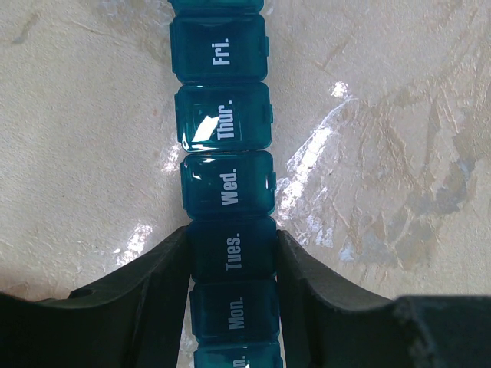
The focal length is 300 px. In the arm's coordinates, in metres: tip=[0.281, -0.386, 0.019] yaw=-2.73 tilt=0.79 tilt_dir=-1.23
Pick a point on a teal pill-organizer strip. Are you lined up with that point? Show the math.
Teal pill-organizer strip: pixel (227, 118)
Spot straight below the gripper: (233, 235)
Gap right in the picture ≈ -0.003 m
Gap up in the picture ≈ 0.054 m
Picture right, in the arm's axes = (cos(yaw), sin(yaw)) = (cos(-2.73), sin(-2.73)) = (-0.916, -0.400)
Picture up, in the arm's axes = (-sin(yaw), cos(yaw)) = (0.400, -0.916)
Move = gap right · picture right + gap up · picture up = -0.003 · (-0.916, -0.400) + 0.054 · (0.400, -0.916) = (0.024, -0.048) m
Target = tip + move = (0.281, -0.386) + (0.024, -0.048) = (0.305, -0.434) m
Length of the move = √(0.024² + (-0.048)²) = 0.054 m
Lined up (within 0.02 m)? 0.054 ≥ 0.02, so no
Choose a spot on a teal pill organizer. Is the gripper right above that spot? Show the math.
Teal pill organizer: pixel (231, 312)
Spot straight below the gripper: (233, 235)
Gap right in the picture ≈ -0.002 m
Gap up in the picture ≈ -0.031 m
Picture right, in the arm's axes = (cos(yaw), sin(yaw)) = (cos(-2.73), sin(-2.73)) = (-0.916, -0.400)
Picture up, in the arm's axes = (-sin(yaw), cos(yaw)) = (0.400, -0.916)
Move = gap right · picture right + gap up · picture up = -0.002 · (-0.916, -0.400) + (-0.031) · (0.400, -0.916) = (-0.011, 0.029) m
Target = tip + move = (0.281, -0.386) + (-0.011, 0.029) = (0.270, -0.357) m
Length of the move = √((-0.011)² + 0.029²) = 0.031 m
Lined up (within 0.02 m)? 0.031 ≥ 0.02, so no
